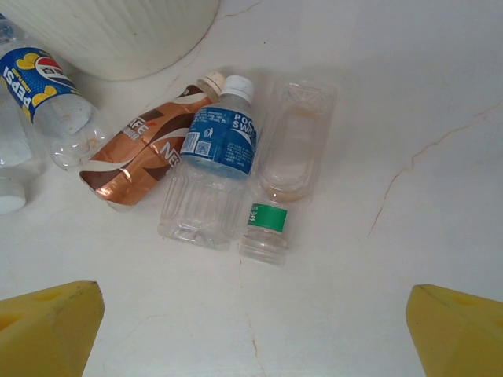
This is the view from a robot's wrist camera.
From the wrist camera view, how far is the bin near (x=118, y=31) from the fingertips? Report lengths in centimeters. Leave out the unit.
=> 27.8
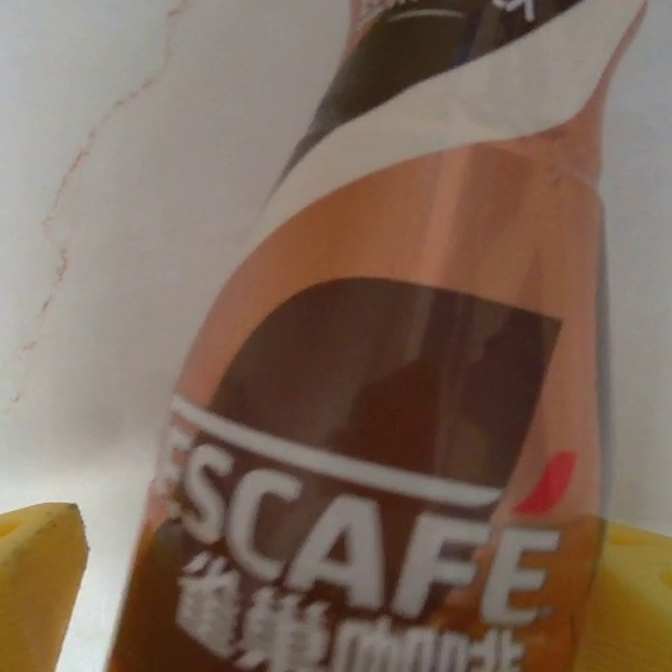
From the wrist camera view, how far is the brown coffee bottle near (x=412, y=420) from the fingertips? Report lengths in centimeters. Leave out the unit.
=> 4.3
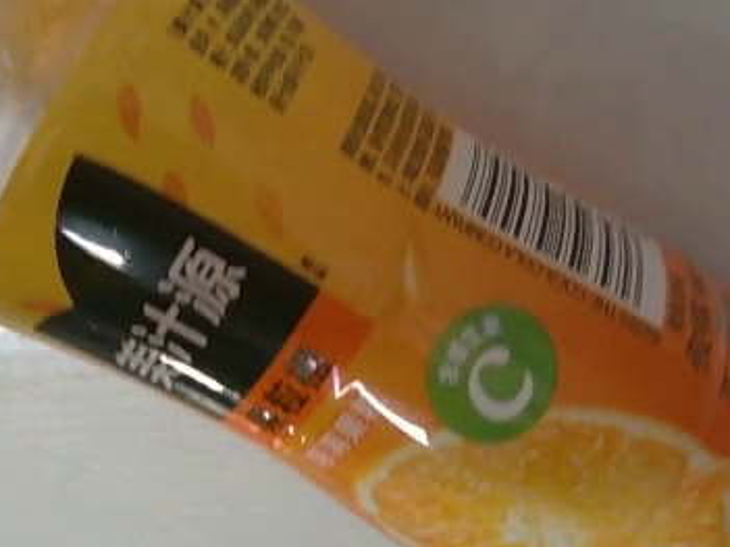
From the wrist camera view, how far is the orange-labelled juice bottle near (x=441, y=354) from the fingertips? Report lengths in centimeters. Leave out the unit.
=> 2.6
